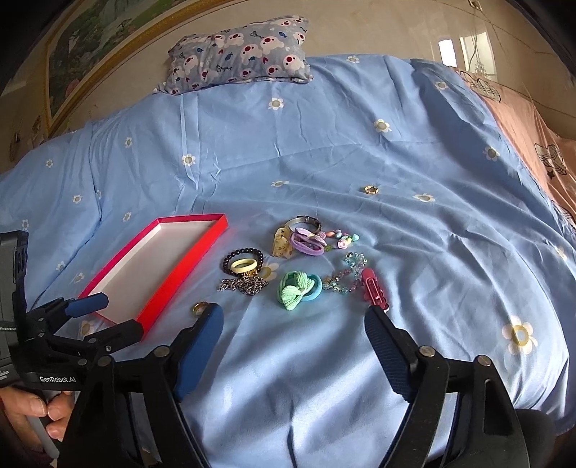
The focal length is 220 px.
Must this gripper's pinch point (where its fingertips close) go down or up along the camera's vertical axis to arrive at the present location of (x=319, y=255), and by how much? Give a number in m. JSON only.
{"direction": "up", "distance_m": 0.025}

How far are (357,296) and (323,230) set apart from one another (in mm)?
144

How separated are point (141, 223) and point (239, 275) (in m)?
0.503

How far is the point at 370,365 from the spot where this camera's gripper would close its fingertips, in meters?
0.084

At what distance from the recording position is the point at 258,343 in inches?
7.30

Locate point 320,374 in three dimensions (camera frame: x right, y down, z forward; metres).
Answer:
(0.022, 0.099, 0.151)

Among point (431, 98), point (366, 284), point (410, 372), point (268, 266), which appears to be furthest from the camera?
point (431, 98)

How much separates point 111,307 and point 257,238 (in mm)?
290

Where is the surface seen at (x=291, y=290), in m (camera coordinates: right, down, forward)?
(-0.001, 0.043, 0.218)

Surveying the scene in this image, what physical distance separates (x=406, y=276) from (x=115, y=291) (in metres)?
0.462

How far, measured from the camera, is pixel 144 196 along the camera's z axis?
0.646 meters

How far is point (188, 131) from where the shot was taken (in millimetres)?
600

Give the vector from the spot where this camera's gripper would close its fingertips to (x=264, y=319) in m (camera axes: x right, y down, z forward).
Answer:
(-0.030, 0.036, 0.084)

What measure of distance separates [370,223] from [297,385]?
24.8 centimetres

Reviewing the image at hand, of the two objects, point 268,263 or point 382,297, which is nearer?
point 382,297

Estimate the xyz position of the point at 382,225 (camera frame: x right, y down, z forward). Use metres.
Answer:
(0.131, -0.031, 0.305)

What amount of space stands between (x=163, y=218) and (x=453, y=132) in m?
0.799

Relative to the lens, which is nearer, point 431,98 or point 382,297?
point 382,297

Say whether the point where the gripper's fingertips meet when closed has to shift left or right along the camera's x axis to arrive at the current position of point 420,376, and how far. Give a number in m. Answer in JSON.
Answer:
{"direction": "right", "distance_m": 0.044}

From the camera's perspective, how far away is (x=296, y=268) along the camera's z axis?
11.05 inches

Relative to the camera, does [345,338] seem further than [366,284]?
No

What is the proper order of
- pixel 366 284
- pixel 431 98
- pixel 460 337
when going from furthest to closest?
pixel 431 98
pixel 366 284
pixel 460 337

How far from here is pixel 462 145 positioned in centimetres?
41.4

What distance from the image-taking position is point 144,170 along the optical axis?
634 millimetres

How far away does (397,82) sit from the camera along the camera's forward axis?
1.652 feet

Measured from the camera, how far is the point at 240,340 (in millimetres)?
190

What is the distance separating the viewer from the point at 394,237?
283 millimetres
